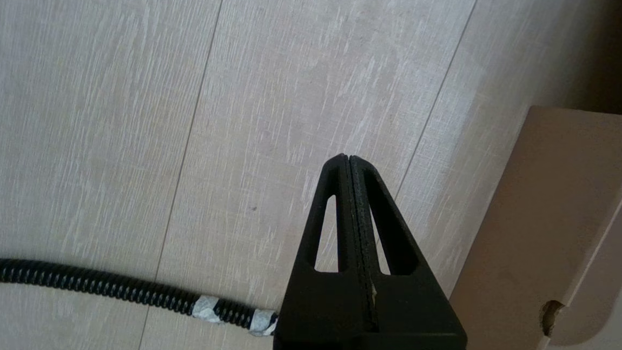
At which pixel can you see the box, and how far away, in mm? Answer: <555, 227>, 266 millimeters
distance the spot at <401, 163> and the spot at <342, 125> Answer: about 68 millimeters
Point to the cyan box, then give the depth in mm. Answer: I can't find the cyan box in this picture.
